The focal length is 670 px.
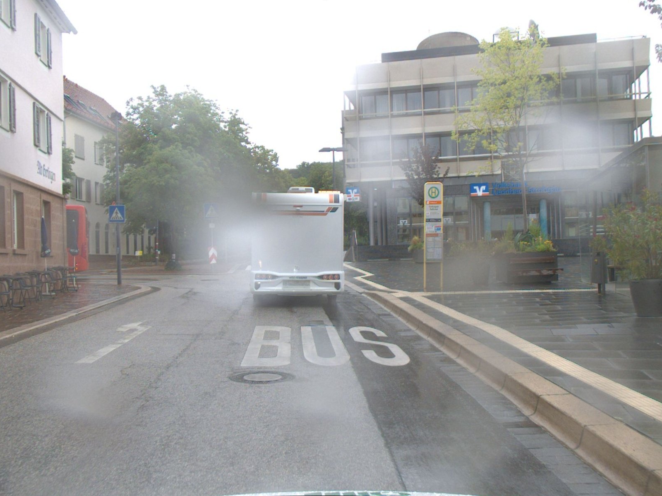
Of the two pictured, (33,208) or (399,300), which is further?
(33,208)

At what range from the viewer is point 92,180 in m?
52.0

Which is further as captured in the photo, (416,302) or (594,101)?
(594,101)

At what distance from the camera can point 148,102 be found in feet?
160

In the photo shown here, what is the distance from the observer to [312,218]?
15654 mm

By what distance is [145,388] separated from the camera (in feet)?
23.3

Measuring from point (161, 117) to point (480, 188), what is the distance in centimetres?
2270

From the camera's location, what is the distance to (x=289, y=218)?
51.3 ft

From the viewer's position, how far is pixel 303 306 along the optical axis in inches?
628

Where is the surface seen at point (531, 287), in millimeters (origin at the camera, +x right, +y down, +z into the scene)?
(5823, 1082, 19532)

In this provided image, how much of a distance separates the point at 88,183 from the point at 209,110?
38.5 ft

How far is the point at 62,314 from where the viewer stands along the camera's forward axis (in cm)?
1414

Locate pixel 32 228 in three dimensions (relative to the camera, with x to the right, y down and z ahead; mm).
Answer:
(-8389, -520, 18700)

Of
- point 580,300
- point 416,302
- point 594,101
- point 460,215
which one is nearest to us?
point 580,300

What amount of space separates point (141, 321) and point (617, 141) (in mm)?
51074

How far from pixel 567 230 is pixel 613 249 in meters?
35.5

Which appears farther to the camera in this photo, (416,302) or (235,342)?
(416,302)

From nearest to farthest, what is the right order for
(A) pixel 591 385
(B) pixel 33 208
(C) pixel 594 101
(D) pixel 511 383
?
(A) pixel 591 385
(D) pixel 511 383
(B) pixel 33 208
(C) pixel 594 101

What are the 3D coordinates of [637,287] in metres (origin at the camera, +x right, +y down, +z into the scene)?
(4.76, 0.58, 10.45)

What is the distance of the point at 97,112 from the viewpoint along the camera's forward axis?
55605 millimetres

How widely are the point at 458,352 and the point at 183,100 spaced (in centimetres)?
4609

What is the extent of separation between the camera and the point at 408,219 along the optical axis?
4704cm

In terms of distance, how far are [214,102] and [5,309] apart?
4254 centimetres
